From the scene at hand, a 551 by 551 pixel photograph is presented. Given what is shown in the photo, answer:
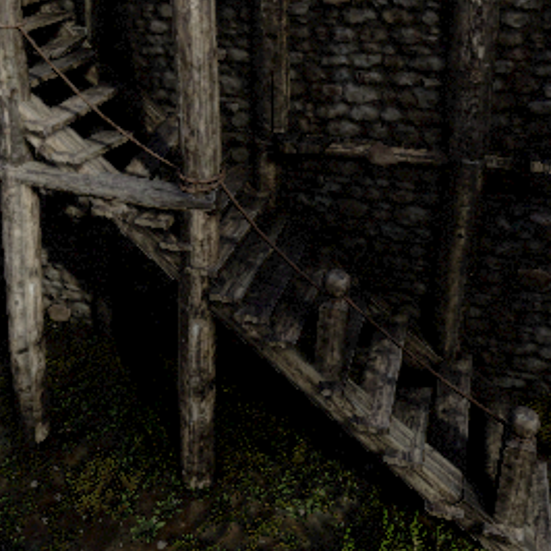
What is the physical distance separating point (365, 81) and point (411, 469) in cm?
431

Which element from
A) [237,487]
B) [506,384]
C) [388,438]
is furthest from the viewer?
[506,384]

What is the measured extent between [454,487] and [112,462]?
13.2 ft

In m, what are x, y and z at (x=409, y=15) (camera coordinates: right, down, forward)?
(1.58, -3.07, 7.57)

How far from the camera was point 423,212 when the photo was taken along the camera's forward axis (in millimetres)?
8668

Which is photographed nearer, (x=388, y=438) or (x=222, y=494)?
(x=388, y=438)

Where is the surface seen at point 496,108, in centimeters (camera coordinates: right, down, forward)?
(254, -198, 782)

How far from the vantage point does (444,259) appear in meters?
8.79

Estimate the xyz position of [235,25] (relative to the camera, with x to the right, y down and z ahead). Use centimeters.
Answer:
(-51, -323, 811)

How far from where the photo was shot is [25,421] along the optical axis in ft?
30.0

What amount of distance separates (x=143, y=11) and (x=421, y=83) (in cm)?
373

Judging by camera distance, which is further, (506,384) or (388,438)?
(506,384)

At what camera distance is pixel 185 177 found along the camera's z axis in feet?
22.3

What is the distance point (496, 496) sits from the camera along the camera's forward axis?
25.5 ft

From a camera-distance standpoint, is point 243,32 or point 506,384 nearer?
point 243,32

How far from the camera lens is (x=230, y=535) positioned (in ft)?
27.2

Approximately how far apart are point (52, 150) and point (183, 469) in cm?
422

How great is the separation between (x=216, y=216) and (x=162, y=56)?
2865 millimetres

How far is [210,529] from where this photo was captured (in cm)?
837

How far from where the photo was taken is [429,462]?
25.7 ft

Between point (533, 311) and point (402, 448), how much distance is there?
8.64 ft

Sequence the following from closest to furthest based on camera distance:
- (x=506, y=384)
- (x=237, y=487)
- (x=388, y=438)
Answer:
(x=388, y=438) → (x=237, y=487) → (x=506, y=384)

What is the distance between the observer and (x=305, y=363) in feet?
24.8
